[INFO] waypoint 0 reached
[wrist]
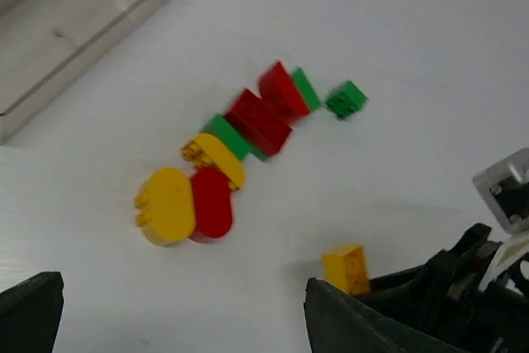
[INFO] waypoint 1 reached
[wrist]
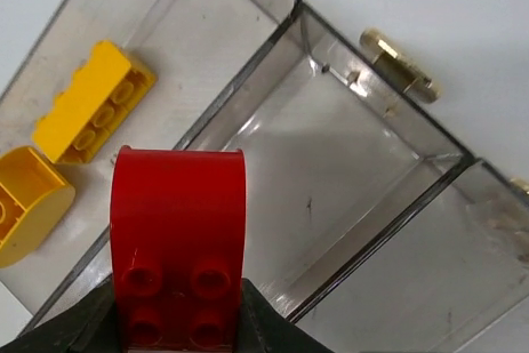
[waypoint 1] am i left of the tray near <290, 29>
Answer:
yes
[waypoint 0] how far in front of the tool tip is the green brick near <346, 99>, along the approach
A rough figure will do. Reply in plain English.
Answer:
34 cm more.
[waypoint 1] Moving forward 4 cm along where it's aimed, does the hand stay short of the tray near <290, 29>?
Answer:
yes
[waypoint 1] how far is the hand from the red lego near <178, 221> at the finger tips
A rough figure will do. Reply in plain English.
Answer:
approx 4 cm
